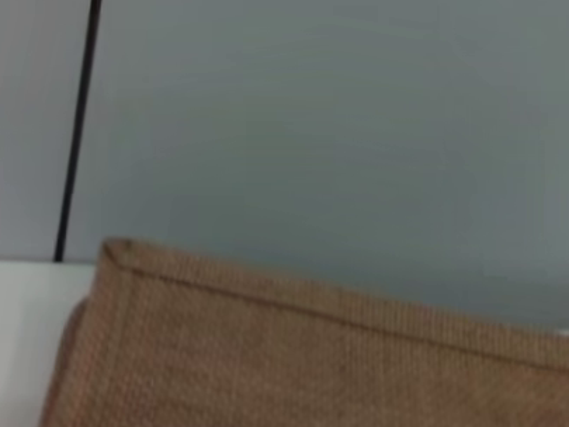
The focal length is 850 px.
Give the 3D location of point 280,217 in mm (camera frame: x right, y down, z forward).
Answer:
(-2, 1, 360)

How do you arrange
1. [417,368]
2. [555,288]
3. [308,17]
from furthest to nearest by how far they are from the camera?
[555,288], [417,368], [308,17]

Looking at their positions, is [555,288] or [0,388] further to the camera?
[555,288]

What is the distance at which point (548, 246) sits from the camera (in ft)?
1.299

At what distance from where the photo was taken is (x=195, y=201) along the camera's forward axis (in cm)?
34.8

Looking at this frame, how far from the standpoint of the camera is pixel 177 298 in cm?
34.6

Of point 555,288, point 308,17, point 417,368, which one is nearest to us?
point 308,17

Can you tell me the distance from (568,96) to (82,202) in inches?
7.75

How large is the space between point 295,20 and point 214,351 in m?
0.129

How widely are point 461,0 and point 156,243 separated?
6.12 inches

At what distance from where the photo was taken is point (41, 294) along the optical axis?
354 mm

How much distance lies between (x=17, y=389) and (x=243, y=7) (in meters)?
0.164

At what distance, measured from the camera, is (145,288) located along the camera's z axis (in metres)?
0.346

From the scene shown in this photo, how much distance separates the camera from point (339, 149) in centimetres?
34.1

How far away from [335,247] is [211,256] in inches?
2.14

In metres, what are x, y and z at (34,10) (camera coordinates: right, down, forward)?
(-0.085, -0.070, 0.287)

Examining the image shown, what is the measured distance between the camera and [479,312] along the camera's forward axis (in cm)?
41.8

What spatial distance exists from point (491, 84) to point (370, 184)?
6.2 centimetres

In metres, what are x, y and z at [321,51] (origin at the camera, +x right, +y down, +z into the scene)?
(0.013, -0.059, 0.308)

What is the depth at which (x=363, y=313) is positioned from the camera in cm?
36.4

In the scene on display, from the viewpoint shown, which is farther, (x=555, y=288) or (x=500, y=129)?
(x=555, y=288)

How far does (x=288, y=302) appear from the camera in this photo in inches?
14.16

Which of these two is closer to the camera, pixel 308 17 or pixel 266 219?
pixel 308 17
